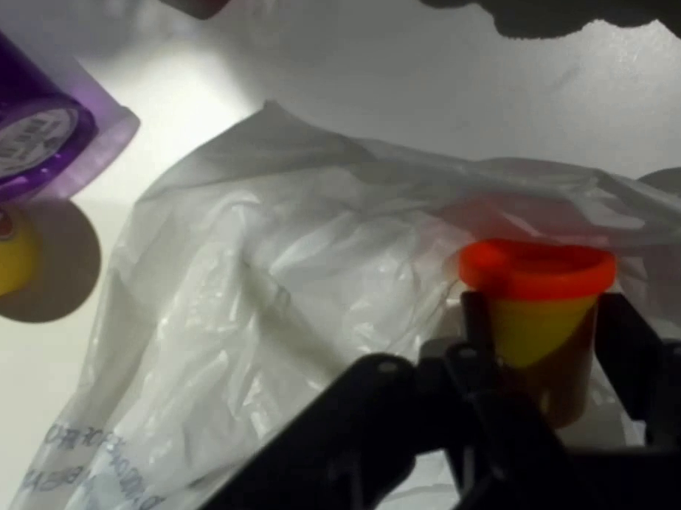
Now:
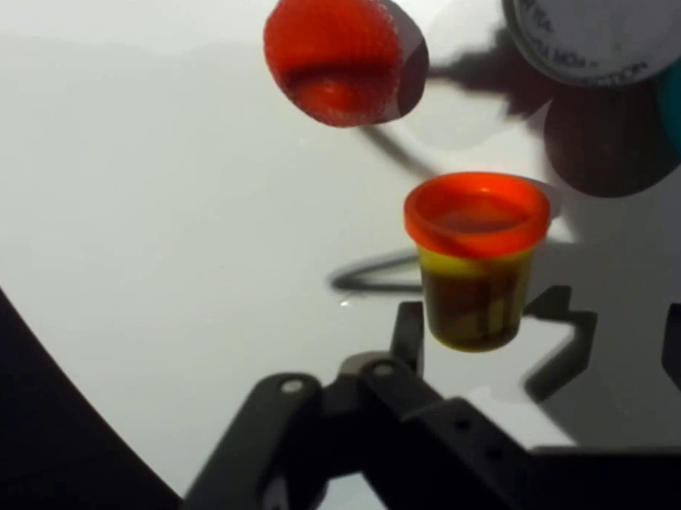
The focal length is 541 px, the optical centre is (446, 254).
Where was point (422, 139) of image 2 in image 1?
out of view
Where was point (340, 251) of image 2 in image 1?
out of view
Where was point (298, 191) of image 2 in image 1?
out of view
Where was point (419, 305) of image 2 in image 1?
on the gripper
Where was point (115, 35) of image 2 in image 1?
out of view
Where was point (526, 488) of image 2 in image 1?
on the gripper
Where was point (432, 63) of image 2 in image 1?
out of view
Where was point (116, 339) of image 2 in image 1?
out of view
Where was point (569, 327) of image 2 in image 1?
out of view
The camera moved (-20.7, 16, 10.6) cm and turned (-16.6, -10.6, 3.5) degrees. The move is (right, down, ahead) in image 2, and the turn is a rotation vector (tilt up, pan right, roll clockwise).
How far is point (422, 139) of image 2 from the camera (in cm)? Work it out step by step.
In image 1: out of view, so can't triangulate
Depth ≈ 20.9 cm
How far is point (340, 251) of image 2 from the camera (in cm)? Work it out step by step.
In image 1: out of view, so can't triangulate
Depth ≈ 23.8 cm
